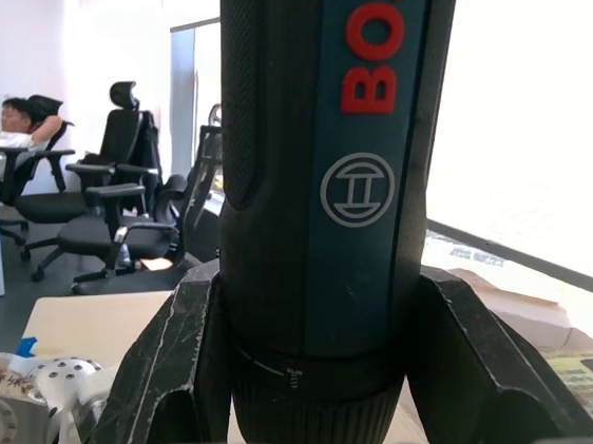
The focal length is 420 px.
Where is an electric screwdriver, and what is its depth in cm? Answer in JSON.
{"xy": [333, 58], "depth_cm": 5.7}
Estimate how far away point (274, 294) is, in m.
0.07
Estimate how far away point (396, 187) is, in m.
0.06
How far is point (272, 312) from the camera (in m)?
0.07
